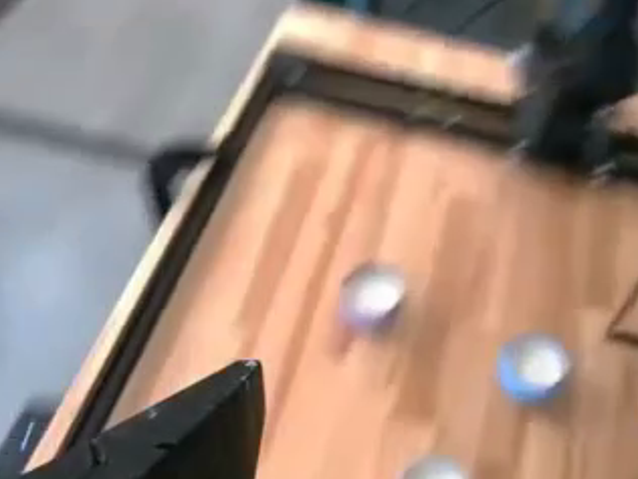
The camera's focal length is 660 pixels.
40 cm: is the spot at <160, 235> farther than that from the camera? yes
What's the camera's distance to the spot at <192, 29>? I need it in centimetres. About 245.6 cm from the camera.
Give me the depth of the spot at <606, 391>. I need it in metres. About 0.606 m from the camera.
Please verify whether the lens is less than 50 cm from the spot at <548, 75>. no
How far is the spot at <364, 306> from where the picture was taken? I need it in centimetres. 63.0 cm or so.
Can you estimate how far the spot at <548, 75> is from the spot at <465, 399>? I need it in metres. Approximately 0.424 m.
